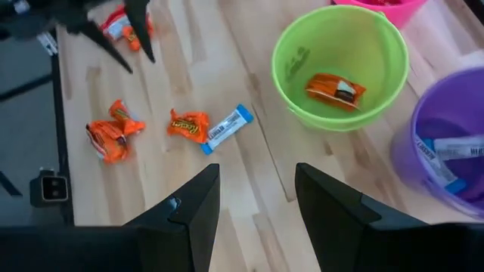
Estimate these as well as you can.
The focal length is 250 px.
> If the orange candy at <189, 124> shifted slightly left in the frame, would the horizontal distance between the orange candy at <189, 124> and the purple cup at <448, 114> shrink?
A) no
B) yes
A) no
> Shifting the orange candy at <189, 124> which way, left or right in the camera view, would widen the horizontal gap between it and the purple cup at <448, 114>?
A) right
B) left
B) left
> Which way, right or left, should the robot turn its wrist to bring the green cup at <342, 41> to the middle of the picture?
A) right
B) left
A) right
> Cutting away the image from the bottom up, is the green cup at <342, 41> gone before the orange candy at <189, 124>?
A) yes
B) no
B) no
